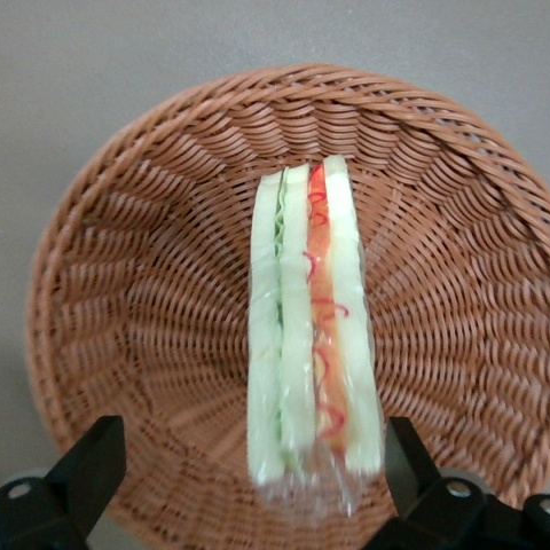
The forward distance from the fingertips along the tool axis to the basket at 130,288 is 0.11 m.
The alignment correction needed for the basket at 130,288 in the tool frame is 0.09 m to the left and 0.03 m up.
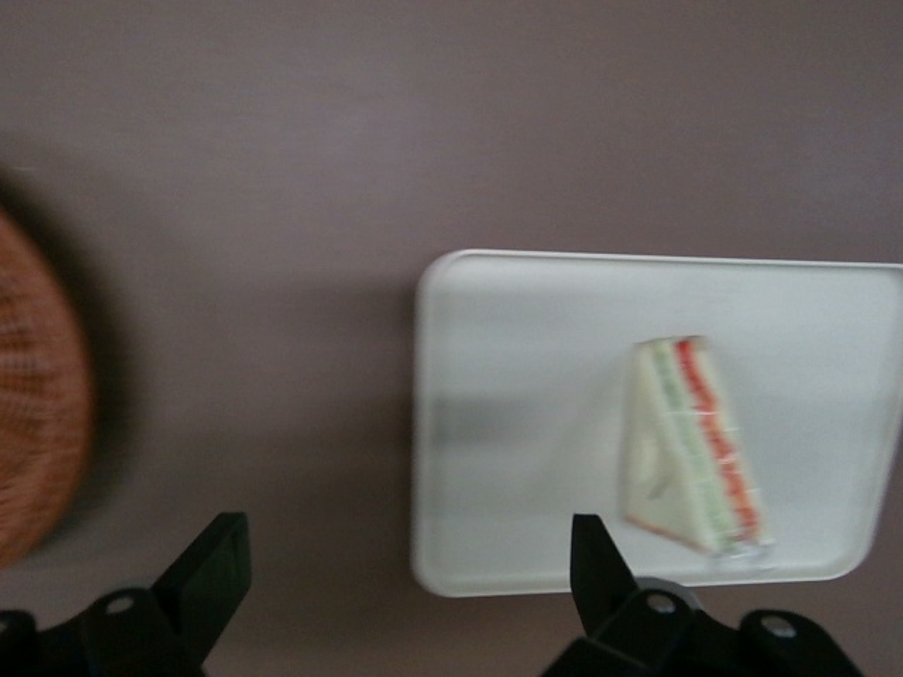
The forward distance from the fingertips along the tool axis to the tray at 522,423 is 0.23 m.
